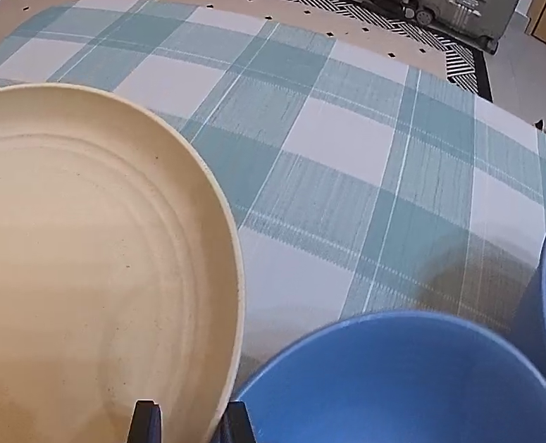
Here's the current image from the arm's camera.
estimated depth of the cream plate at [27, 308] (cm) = 13
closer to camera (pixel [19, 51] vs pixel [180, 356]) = pixel [180, 356]
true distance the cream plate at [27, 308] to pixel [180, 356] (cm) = 6
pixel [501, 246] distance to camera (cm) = 29
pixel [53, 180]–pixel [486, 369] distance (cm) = 19
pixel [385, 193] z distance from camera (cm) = 30
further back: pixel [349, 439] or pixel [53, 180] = pixel [349, 439]
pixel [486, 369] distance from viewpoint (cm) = 15
